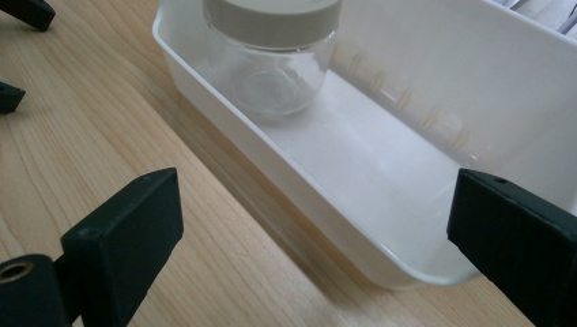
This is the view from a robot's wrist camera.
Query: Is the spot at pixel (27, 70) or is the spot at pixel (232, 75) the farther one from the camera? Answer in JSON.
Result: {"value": "spot at pixel (27, 70)"}
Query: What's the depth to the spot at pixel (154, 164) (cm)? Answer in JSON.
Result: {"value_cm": 19.0}
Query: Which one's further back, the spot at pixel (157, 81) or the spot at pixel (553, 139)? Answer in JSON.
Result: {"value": "spot at pixel (157, 81)"}
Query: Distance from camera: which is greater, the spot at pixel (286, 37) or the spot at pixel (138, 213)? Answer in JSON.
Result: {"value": "spot at pixel (286, 37)"}
